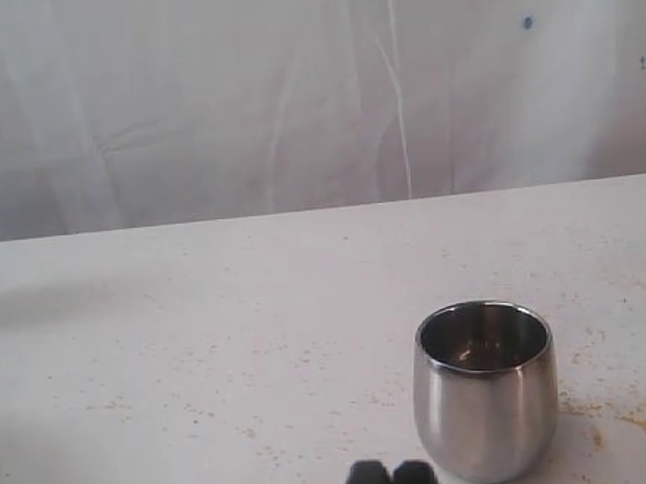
Quick check: width of the small steel cup at (481, 346)?
A. 5 centimeters
B. 3 centimeters
C. 7 centimeters
D. 10 centimeters
-> C
Please report the distance between the lens and the small steel cup at (481, 346).
A. 39 centimeters
B. 19 centimeters
-> A
